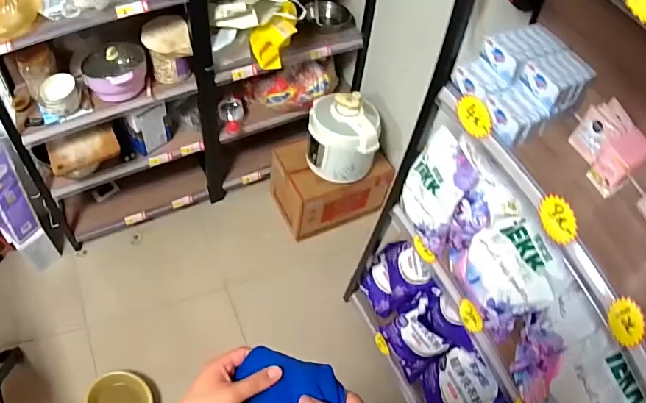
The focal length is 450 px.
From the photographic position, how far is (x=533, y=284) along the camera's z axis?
3.226 ft

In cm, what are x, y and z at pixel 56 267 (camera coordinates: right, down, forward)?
(-115.9, 31.7, 172.6)

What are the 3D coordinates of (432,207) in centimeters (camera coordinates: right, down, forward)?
(28.2, 1.7, 112.6)

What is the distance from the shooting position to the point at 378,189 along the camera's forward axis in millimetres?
1995

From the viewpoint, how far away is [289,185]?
74.06 inches

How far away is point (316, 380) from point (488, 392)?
1.160 metres

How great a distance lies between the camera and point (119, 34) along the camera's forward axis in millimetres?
1316

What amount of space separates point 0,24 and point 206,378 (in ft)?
3.477

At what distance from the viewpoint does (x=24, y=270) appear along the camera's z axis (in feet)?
5.519

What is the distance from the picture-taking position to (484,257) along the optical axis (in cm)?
107.5

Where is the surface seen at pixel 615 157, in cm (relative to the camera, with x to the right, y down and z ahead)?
(62.1, -7.4, 79.2)

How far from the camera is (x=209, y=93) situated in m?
1.533

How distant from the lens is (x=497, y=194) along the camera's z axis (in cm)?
101.3

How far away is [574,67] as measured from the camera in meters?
0.869
